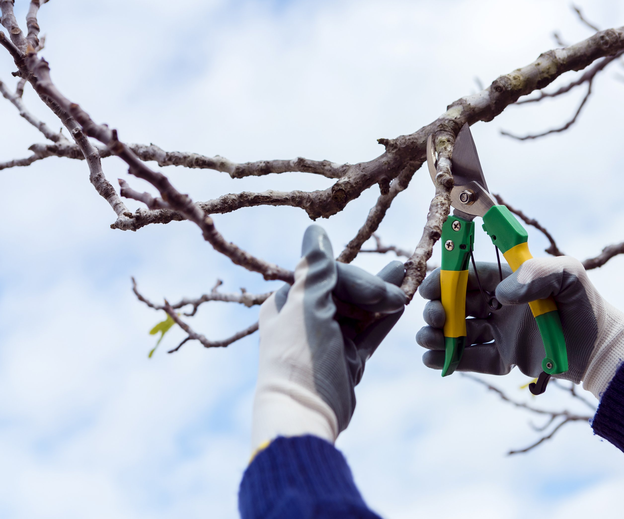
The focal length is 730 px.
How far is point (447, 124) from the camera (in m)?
0.685
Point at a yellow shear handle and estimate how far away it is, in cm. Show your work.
Position in the image: (515, 264)
Edge pixels: (511, 248), (545, 313)
Apparent size = sqrt((545 - 511)^2 + (313 - 248)^2) = 73 px
Real size: about 6.1 cm
Depth = focal length * real size / apparent size = 730 * 6.1 / 73 = 61.0 cm
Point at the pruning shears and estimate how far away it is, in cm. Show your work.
Position in the image: (462, 252)
Edge pixels: (430, 136), (533, 393)
Apparent size = sqrt((533 - 430)^2 + (393 - 136)^2) = 277 px
Real size: about 24.2 cm
Depth = focal length * real size / apparent size = 730 * 24.2 / 277 = 63.8 cm
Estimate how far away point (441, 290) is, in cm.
64.5
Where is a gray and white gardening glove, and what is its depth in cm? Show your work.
Position in the image: (319, 343)
Edge pixels: (257, 448), (350, 265)
Apparent size = sqrt((350 - 257)^2 + (448 - 265)^2) = 205 px
Real size: about 13.8 cm
Depth = focal length * real size / apparent size = 730 * 13.8 / 205 = 49.1 cm
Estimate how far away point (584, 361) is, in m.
0.630
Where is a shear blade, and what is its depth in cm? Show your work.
Position in the image: (467, 160)
Edge pixels: (462, 127), (470, 182)
Apparent size = sqrt((470 - 462)^2 + (182 - 127)^2) = 56 px
Real size: about 5.1 cm
Depth = focal length * real size / apparent size = 730 * 5.1 / 56 = 66.5 cm
